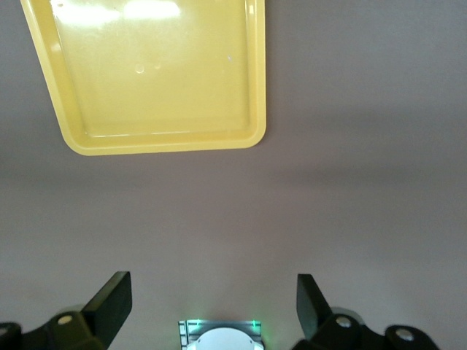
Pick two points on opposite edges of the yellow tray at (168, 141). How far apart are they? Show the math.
Actual size ≈ 33.5 cm
Edges: (44, 78), (265, 78)
Size in the image = 265 - 44 = 221 px
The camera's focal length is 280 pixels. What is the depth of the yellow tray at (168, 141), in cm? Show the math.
Distance = focal length × actual size / size in the image = 280 × 33.5 / 221 = 42.4 cm
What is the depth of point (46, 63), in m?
0.416
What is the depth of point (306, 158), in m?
0.502
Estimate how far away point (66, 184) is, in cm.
52.9
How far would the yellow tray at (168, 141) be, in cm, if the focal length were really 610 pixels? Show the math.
Distance = focal length × actual size / size in the image = 610 × 33.5 / 221 = 92.5 cm
